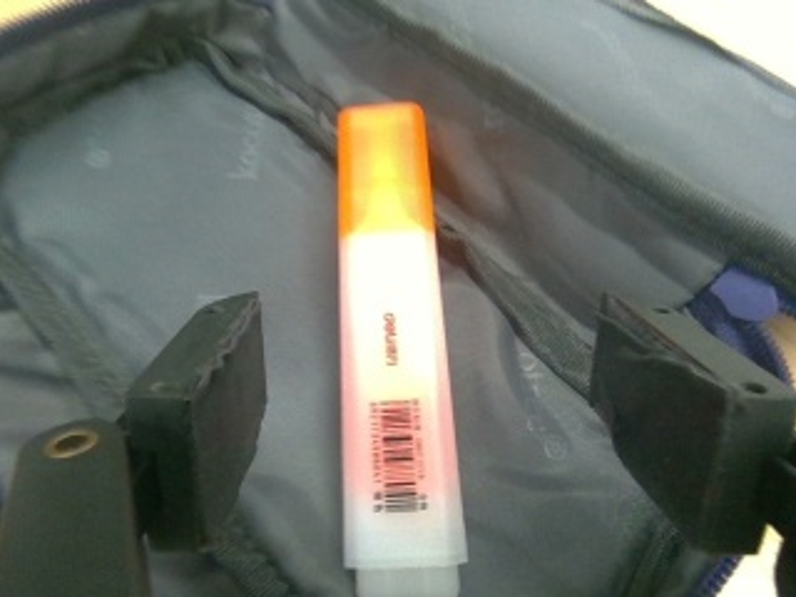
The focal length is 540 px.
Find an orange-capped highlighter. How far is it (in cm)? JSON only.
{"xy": [404, 511], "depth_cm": 11.2}
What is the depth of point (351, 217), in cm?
13.8
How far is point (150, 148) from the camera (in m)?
0.170
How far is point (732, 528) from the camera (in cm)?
7.1
